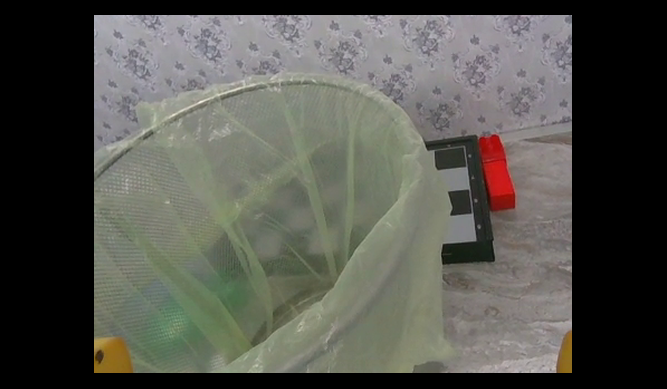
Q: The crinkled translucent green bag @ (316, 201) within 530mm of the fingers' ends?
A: yes
